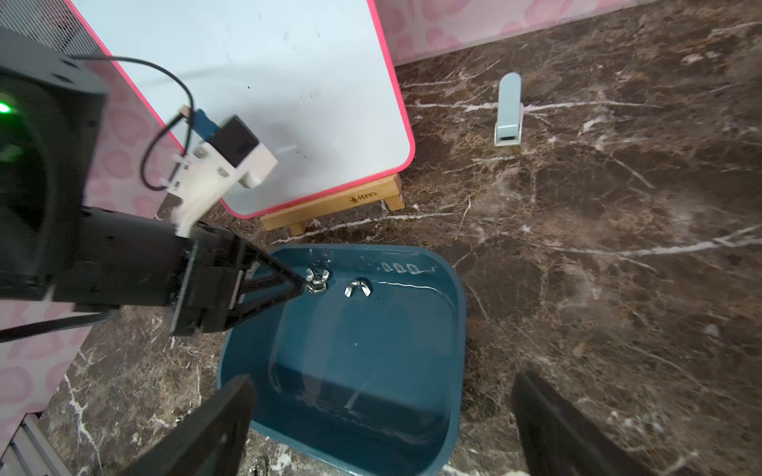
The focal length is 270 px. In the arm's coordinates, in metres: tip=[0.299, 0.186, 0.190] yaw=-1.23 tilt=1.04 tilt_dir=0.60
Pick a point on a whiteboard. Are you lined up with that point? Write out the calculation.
Whiteboard: at (287, 63)
Spot straight below the gripper: (460, 400)
Gap right in the picture ≈ -0.097 m
Gap up in the picture ≈ 0.262 m
Picture right, in the arm's axes = (cos(yaw), sin(yaw)) = (cos(-1.23), sin(-1.23)) = (0.334, -0.942)
Picture up, in the arm's axes = (-sin(yaw), cos(yaw)) = (0.942, 0.334)
Move = gap right × picture right + gap up × picture up = -0.097 × (0.334, -0.942) + 0.262 × (0.942, 0.334) = (0.214, 0.179) m
New position = tip + move = (0.299, 0.186) + (0.214, 0.179) = (0.513, 0.365) m
Distance to move = √(0.214² + 0.179²) = 0.279 m
Lined up (within 0.02 m)? 0.279 ≥ 0.02, so no
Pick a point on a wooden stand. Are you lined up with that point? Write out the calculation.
Wooden stand: at (385, 189)
Spot straight below the gripper: (460, 400)
Gap right in the picture ≈ -0.044 m
Gap up in the picture ≈ 0.190 m
Picture right, in the arm's axes = (cos(yaw), sin(yaw)) = (cos(-1.23), sin(-1.23)) = (0.334, -0.942)
Picture up, in the arm's axes = (-sin(yaw), cos(yaw)) = (0.942, 0.334)
Move = gap right × picture right + gap up × picture up = -0.044 × (0.334, -0.942) + 0.190 × (0.942, 0.334) = (0.164, 0.105) m
New position = tip + move = (0.299, 0.186) + (0.164, 0.105) = (0.463, 0.291) m
Distance to move = √(0.164² + 0.105²) = 0.195 m
Lined up (within 0.02 m)? 0.195 ≥ 0.02, so no
